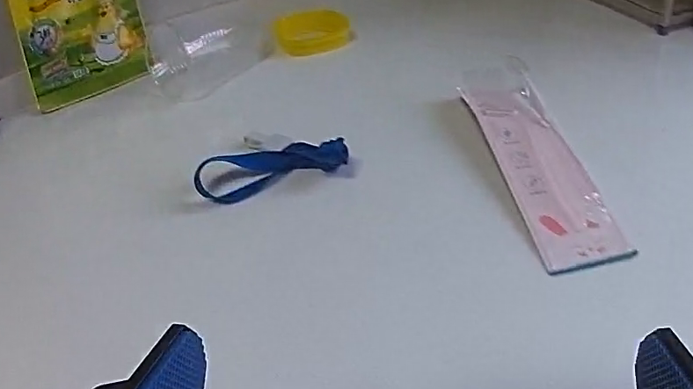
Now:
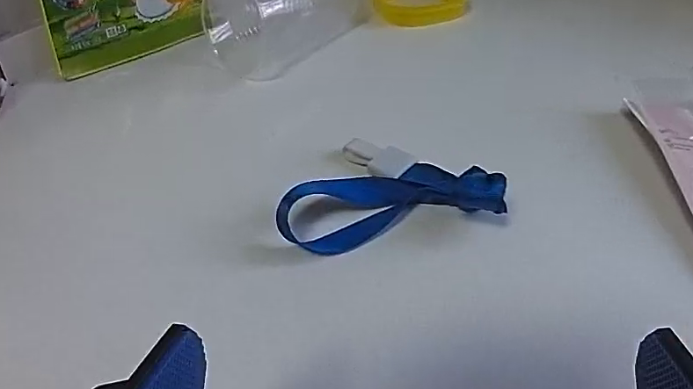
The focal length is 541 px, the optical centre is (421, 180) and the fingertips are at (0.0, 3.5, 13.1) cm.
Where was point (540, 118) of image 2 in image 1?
[392, 109]
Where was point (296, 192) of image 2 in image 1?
[207, 162]
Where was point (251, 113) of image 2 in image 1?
[182, 124]
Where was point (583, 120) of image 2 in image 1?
[428, 108]
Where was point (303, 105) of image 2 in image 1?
[219, 115]
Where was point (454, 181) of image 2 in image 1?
[317, 149]
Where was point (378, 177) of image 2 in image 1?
[265, 152]
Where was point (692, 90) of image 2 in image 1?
[510, 75]
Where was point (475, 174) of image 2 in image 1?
[331, 144]
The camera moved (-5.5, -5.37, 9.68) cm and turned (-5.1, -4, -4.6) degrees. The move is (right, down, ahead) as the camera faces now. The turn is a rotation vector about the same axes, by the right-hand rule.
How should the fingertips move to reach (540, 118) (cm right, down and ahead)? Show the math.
In image 1: (392, 109)
Lens distortion: small
Without the rotation = (392, 109) rotated by (5.1, 4, 4.6) degrees = (437, 59)
Disparity in x = 437 - 540 = -103 px
Pixels from centre = 437 - 421 = 16 px
Depth = (focal length * move right - pixels from centre * move ahead) / disparity = (541 * (-5.5) - 16 * 9.68) / (-103) = (-2975.5 - 154.88) / (-103) = -3130.38 / (-103) = 30.4 cm
Right of the camera ≈ 6.9 cm
Down from the camera ≈ -3.6 cm
From the fingertips = (right, down, depth) - fingertips = (6.9, -3.6, 30.4) - (0.0, 3.5, 13.1) = (6.9, -7.1, 17.3) cm
Between the fingers? no
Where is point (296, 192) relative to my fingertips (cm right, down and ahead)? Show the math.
In image 1: (207, 162)
Lens distortion: small
Without the rotation = (207, 162) rotated by (5.1, 4, 4.6) degrees = (252, 99)
Disparity in y = 99 - 192 = -93 px
Pixels from centre = 99 - 180 = -81 px
Depth = (focal length * move down - pixels from centre * move ahead) / disparity = (541 * (-5.37) - (-81) * 9.68) / (-93) = (-2905.17 - (-784.08)) / (-93) = -2121.09 / (-93) = 22.8 cm
Right of the camera = (x - centre x) * depth / focal length = (296 - 421) * 22.8 / 541 = -5.3 cm
Down from the camera = (y - centre y) * depth / focal length = (192 - 180) * 22.8 / 541 = 0.5 cm
From the fingertips = (right, down, depth) - fingertips = (-5.3, 0.5, 22.8) - (0.0, 3.5, 13.1) = (-5.3, -3.0, 9.7) cm
Between the fingers? no
